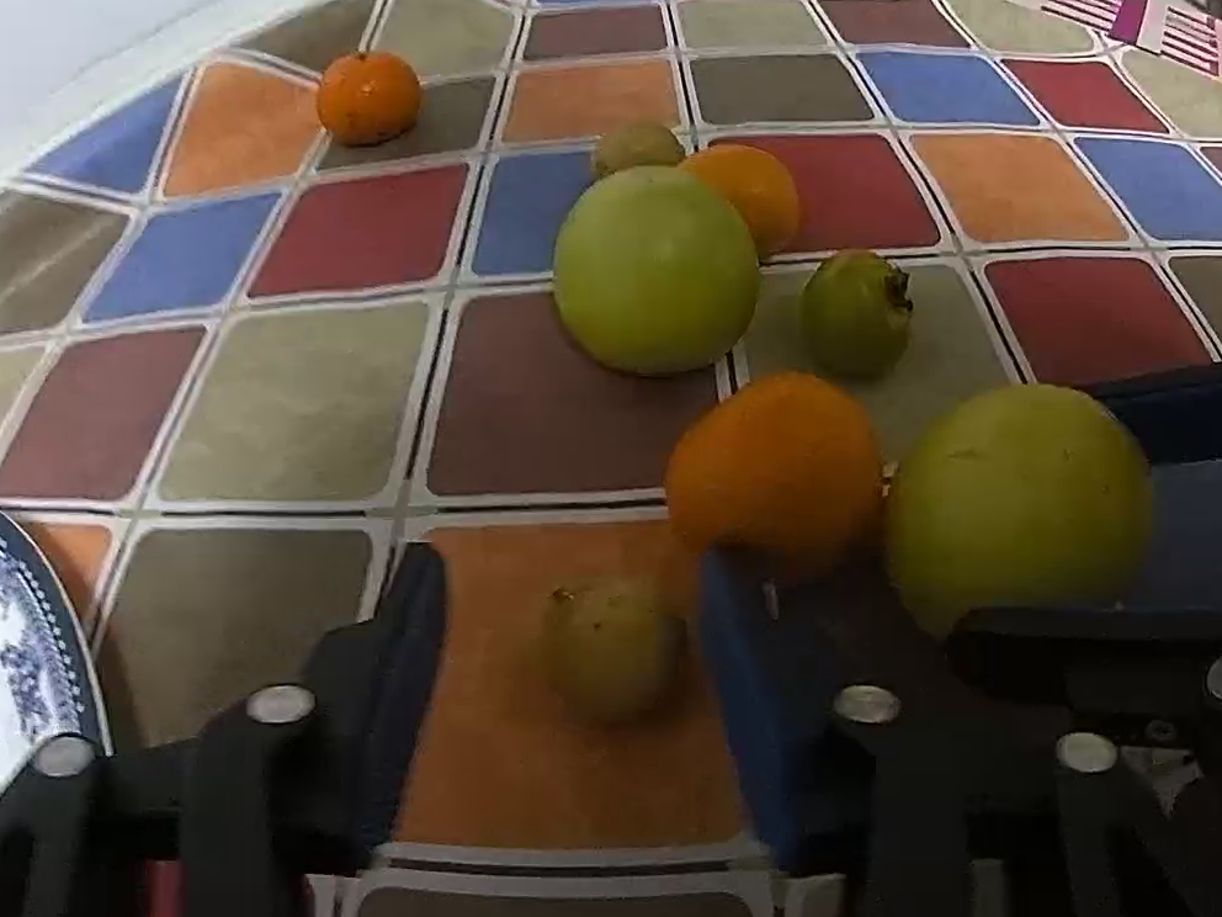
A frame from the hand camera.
To put a marker next to the large green fruit at [652, 253] on the side nearest the small orange fruit at [371, 97], should it go on the left or right of the large green fruit at [652, 253] in the photo? Answer in JSON.

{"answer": "left"}

Using top-left origin pixel coordinates, which of the large green fruit at [652, 253] or the small orange fruit at [371, 97] has the minimum vertical coordinate? Answer in JSON.

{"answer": "the small orange fruit"}

Suppose the lens faces north horizontally: is the small orange fruit at [371, 97] more to the east or west of the image centre? Answer in JSON.

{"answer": "west"}

Would the camera flash's light be weaker by the time it reached the large green fruit at [652, 253] than at the small orange fruit at [371, 97]? Answer in JSON.

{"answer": "no"}

Reading the image line by line, starting at the top like a page of text, which of the large green fruit at [652, 253] or the small orange fruit at [371, 97] comes later? Answer in JSON.

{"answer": "the large green fruit"}

